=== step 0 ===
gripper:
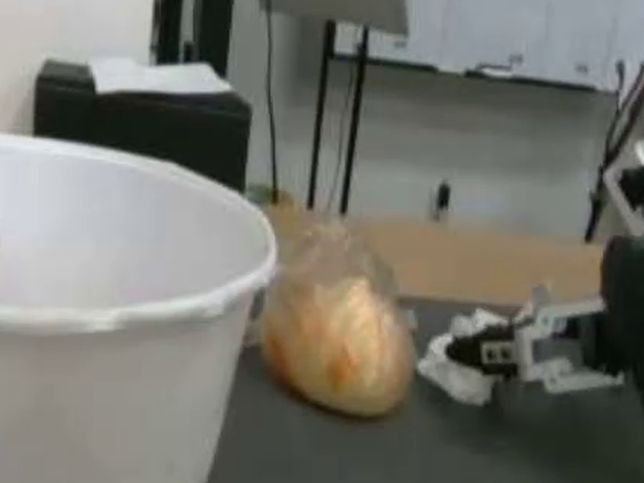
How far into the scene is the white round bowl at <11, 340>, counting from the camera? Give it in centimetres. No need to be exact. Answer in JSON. {"result_cm": 22}
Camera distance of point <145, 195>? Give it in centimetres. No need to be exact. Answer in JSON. {"result_cm": 41}
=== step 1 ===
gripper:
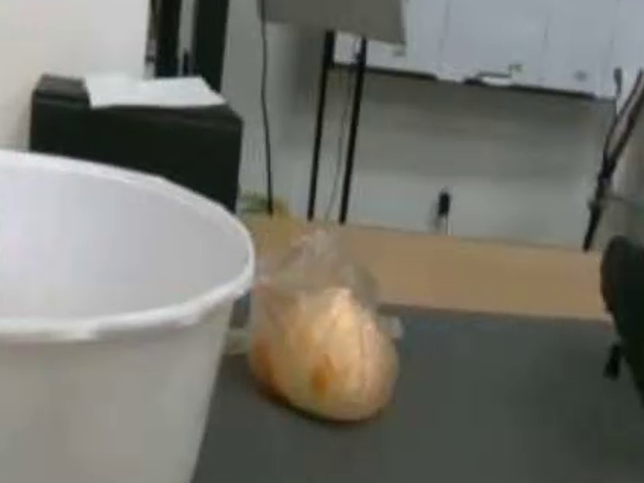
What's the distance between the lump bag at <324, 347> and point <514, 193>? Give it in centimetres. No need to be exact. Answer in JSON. {"result_cm": 313}
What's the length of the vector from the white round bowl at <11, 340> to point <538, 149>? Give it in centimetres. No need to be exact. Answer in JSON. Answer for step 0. {"result_cm": 338}
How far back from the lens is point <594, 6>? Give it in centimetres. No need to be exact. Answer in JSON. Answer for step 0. {"result_cm": 315}
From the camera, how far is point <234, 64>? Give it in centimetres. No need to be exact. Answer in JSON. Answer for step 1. {"result_cm": 293}
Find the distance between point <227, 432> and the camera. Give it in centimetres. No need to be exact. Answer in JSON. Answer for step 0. {"result_cm": 39}
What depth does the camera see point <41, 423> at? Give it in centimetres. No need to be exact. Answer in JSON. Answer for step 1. {"result_cm": 25}
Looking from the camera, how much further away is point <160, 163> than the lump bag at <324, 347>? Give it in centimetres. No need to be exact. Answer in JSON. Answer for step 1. {"result_cm": 25}
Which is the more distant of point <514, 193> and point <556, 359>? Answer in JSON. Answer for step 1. {"result": "point <514, 193>"}
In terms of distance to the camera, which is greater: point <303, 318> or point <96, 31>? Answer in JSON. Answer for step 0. {"result": "point <96, 31>"}
